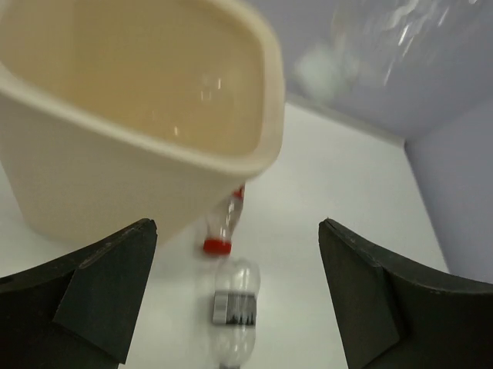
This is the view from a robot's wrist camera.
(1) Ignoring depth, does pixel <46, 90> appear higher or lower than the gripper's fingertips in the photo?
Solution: Pixel <46, 90> is higher in the photo.
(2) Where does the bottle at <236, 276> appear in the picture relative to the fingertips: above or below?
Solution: In the picture, the bottle at <236, 276> is below the fingertips.
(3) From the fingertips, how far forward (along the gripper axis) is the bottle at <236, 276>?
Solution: 8.6 cm.
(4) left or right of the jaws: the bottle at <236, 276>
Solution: Left, as far as I can tell.
